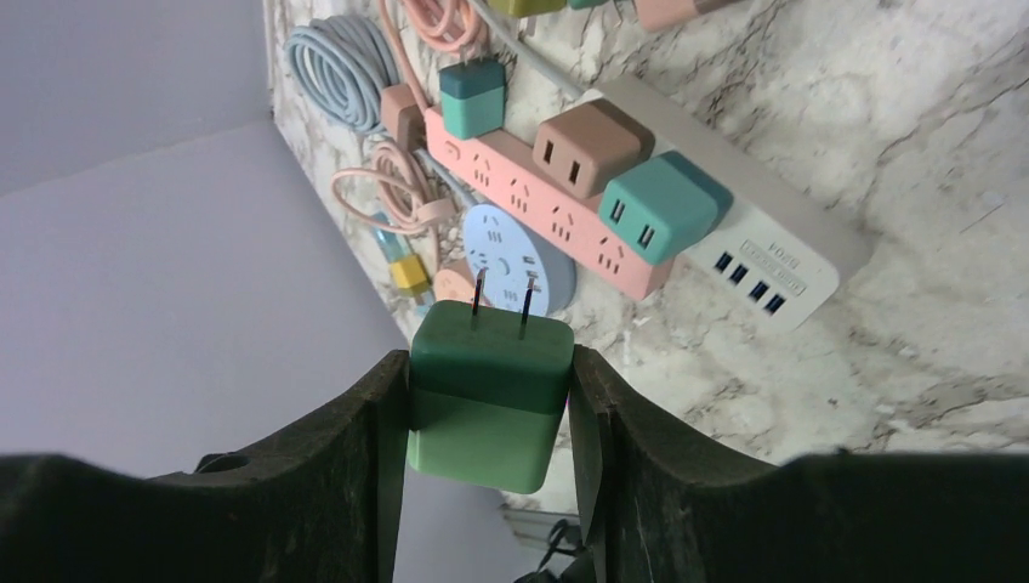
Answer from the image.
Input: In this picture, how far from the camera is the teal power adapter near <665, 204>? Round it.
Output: The teal power adapter near <665, 204> sits about 9 inches away.
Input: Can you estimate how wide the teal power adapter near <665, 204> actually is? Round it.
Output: 2 inches, roughly.
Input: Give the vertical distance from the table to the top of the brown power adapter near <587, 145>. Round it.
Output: It reaches 3 inches.
